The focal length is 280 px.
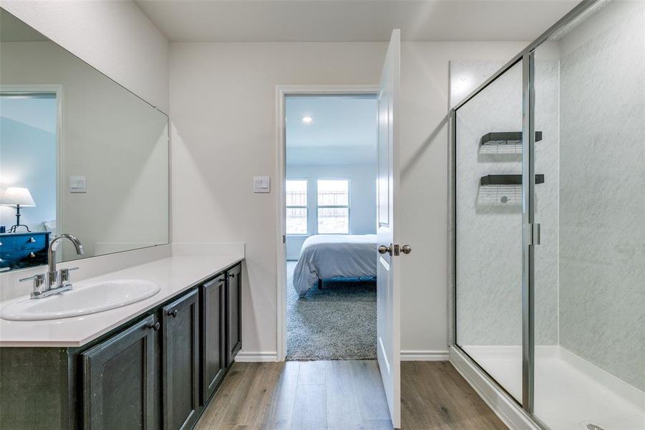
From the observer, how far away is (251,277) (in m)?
2.15

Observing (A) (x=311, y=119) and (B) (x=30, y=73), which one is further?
(A) (x=311, y=119)

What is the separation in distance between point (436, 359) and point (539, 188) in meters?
1.44

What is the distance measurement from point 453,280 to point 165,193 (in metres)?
2.31

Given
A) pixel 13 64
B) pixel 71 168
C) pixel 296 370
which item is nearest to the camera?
pixel 13 64

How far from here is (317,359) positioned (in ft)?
7.02

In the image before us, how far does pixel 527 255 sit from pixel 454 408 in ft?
3.24

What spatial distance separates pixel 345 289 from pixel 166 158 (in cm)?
285

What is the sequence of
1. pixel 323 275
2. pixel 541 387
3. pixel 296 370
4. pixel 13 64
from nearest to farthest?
pixel 13 64
pixel 541 387
pixel 296 370
pixel 323 275

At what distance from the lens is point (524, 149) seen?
1.55 meters

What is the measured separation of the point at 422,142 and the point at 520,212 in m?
0.86

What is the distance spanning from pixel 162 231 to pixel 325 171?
4990 mm

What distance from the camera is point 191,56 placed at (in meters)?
2.15

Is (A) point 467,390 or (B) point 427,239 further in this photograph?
(B) point 427,239

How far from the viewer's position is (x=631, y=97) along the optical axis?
159 cm

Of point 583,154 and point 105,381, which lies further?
point 583,154

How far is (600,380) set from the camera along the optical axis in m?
1.73

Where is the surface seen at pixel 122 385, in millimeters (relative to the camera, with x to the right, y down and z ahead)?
(-652, 557, 902)

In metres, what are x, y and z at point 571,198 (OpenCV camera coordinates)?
(1.69, -0.11, 1.87)

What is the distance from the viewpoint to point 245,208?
7.07ft

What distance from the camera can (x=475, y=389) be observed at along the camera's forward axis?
180 cm

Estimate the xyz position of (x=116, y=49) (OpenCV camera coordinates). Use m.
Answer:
(-1.23, -0.99, 1.65)

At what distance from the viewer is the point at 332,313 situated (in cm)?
309
